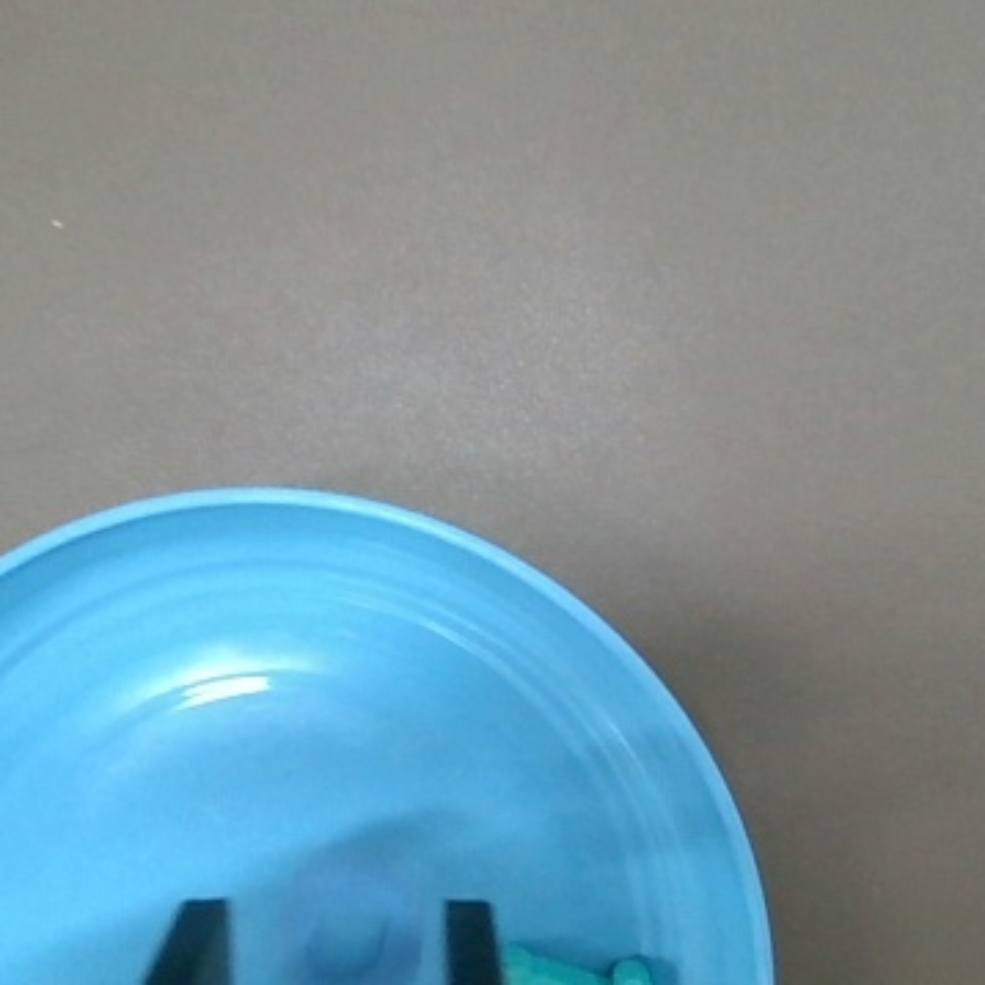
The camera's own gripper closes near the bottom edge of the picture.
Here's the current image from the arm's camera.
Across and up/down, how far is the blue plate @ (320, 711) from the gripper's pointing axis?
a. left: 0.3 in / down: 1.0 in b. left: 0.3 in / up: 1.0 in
b
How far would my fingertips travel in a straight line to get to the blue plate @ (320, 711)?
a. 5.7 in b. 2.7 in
b
